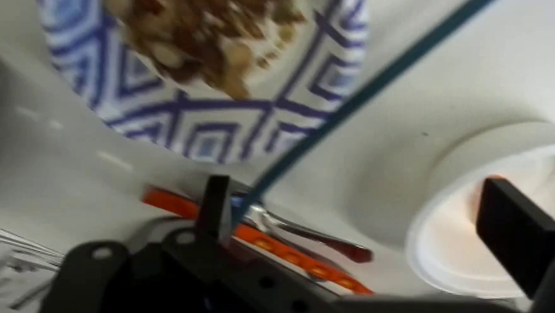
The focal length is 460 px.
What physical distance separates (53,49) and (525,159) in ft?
0.80

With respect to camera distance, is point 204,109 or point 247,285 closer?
point 247,285

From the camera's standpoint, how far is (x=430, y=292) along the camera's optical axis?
0.45 metres

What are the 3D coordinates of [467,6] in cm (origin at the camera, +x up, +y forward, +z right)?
(7.2, 22.1, 9.0)

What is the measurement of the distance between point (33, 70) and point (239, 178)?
5.91 inches

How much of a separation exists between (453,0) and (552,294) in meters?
0.19

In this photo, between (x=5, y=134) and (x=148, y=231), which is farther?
(x=148, y=231)

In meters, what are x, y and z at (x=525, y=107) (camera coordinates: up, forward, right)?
(0.030, 0.291, 0.154)

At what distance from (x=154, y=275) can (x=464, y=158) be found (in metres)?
0.22

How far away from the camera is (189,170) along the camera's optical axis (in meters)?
0.33

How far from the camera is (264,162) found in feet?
1.06

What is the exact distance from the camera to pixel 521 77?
27.5 centimetres

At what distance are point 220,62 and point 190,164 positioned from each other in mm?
94

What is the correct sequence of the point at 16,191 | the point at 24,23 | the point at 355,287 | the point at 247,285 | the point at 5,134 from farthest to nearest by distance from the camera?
the point at 355,287 → the point at 16,191 → the point at 5,134 → the point at 24,23 → the point at 247,285

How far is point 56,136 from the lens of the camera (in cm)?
30.7

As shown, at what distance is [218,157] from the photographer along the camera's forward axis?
26.6 cm

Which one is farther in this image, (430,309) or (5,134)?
(5,134)

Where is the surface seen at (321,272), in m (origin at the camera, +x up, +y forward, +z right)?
(-0.099, 0.397, 0.037)

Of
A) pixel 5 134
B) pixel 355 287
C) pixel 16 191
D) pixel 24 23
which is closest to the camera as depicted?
pixel 24 23

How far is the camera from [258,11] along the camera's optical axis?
236 millimetres

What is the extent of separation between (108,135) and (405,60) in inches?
7.64

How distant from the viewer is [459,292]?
0.35 metres

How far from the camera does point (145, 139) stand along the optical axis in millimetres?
254
